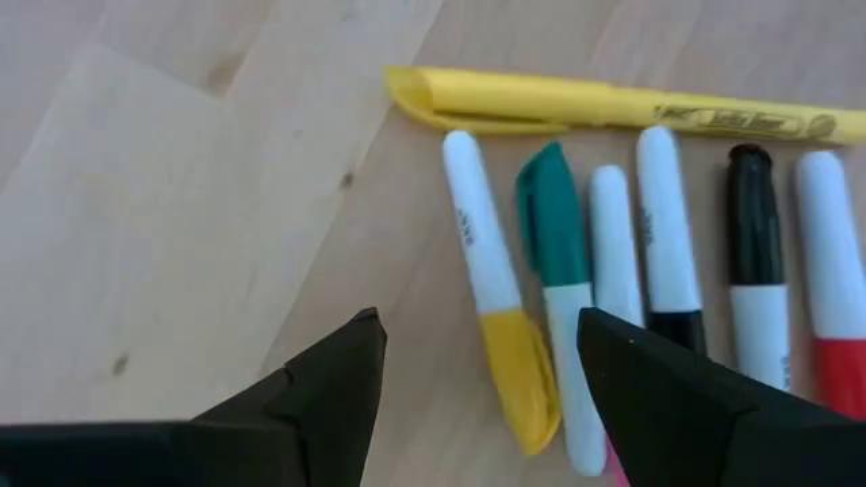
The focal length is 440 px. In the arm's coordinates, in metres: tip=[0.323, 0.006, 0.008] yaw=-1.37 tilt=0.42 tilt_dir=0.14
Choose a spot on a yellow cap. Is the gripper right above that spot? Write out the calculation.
Yellow cap: pixel (518, 365)
Going straight down, the gripper lands at: (473, 321)
Offset right in the picture ≈ 0.011 m
Offset up in the picture ≈ -0.011 m
Picture right, in the arm's axes = (cos(yaw), sin(yaw)) = (cos(-1.37), sin(-1.37)) = (0.199, -0.980)
Picture up, in the arm's axes = (-sin(yaw), cos(yaw)) = (0.980, 0.199)
Move = offset right × picture right + offset up × picture up = 0.011 × (0.199, -0.980) + (-0.011) × (0.980, 0.199) = (-0.009, -0.013) m
Goal = tip + move = (0.323, 0.006) + (-0.009, -0.013) = (0.314, -0.007) m
Distance to move = √((-0.009)² + (-0.013)²) = 0.016 m
Lined up (within 0.02 m)? 0.016 < 0.02, so yes
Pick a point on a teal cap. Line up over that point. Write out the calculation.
Teal cap: pixel (550, 217)
Going straight down, the gripper lands at: (473, 321)
Offset right in the picture ≈ 0.020 m
Offset up in the picture ≈ 0.028 m
Picture right, in the arm's axes = (cos(yaw), sin(yaw)) = (cos(-1.37), sin(-1.37)) = (0.199, -0.980)
Picture up, in the arm's axes = (-sin(yaw), cos(yaw)) = (0.980, 0.199)
Move = offset right × picture right + offset up × picture up = 0.020 × (0.199, -0.980) + 0.028 × (0.980, 0.199) = (0.031, -0.014) m
Goal = tip + move = (0.323, 0.006) + (0.031, -0.014) = (0.354, -0.008) m
Distance to move = √(0.031² + (-0.014)²) = 0.034 m
Already lined up (within 0.02 m)? 0.034 ≥ 0.02, so no
